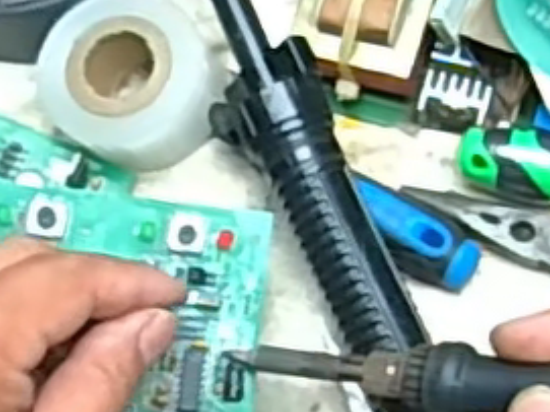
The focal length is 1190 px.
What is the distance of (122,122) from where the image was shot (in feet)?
1.42

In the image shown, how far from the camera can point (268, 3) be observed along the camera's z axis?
1.549 ft

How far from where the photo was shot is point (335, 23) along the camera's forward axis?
16.75 inches

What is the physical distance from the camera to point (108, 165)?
0.45m

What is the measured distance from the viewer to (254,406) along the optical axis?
1.311ft

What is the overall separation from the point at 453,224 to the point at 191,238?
0.09m

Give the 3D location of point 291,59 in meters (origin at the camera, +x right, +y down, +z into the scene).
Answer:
(0.006, -0.050, 0.407)

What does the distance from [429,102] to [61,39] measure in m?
0.13

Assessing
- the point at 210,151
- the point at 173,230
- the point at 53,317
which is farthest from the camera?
the point at 210,151

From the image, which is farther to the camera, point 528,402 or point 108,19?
point 108,19

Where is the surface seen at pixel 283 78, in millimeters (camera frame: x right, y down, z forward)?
(3, -43, 407)

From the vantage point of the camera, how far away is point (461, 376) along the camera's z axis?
338mm

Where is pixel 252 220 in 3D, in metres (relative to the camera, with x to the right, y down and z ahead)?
(-0.007, 0.005, 0.401)

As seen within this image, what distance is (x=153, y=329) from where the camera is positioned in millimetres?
353

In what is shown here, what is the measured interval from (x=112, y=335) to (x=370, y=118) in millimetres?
146

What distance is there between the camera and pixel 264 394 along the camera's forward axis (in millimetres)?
406

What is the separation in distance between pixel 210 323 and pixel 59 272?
8.3 cm

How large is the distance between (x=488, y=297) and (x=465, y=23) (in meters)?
0.10

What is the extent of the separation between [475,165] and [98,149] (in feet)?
0.44

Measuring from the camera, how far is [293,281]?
43.0cm

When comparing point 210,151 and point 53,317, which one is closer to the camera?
point 53,317

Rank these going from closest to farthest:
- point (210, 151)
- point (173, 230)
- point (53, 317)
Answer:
point (53, 317) < point (173, 230) < point (210, 151)

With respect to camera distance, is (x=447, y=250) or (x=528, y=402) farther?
(x=447, y=250)
